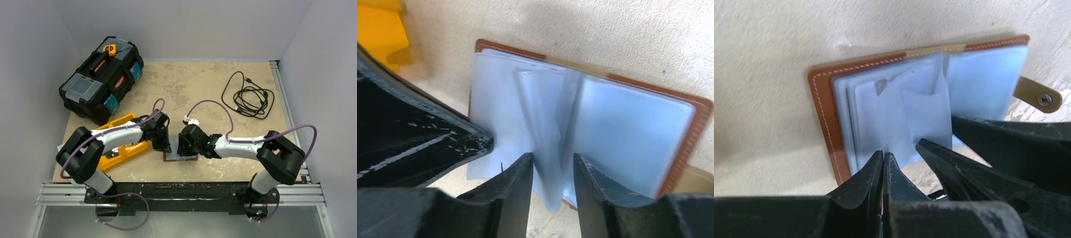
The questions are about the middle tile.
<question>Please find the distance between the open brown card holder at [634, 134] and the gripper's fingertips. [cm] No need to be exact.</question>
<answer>~6 centimeters</answer>
